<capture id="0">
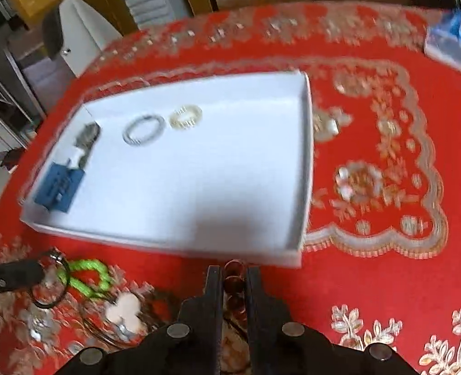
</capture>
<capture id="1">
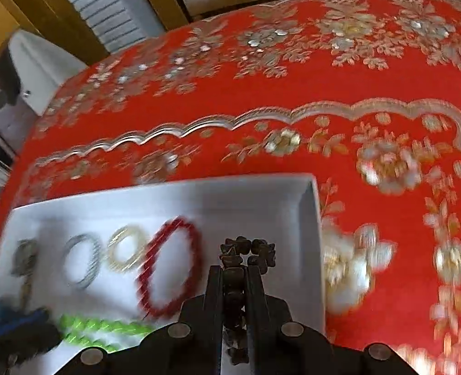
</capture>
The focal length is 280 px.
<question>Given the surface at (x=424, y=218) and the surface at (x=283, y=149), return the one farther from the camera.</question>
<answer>the surface at (x=283, y=149)</answer>
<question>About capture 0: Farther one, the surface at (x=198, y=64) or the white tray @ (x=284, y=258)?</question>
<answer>the surface at (x=198, y=64)</answer>
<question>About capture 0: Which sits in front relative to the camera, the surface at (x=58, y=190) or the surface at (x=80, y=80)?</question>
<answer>the surface at (x=58, y=190)</answer>
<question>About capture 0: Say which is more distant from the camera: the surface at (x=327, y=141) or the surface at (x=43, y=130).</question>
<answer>the surface at (x=43, y=130)</answer>
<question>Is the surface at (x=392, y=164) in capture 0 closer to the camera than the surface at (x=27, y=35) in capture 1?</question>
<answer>yes</answer>
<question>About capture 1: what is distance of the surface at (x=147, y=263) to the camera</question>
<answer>19.9 cm</answer>
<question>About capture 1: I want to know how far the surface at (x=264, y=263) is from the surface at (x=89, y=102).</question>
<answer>39.4 cm</answer>
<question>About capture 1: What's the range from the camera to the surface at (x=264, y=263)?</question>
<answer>14.1 cm</answer>
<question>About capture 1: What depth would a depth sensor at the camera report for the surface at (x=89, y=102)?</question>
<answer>39.7 cm</answer>
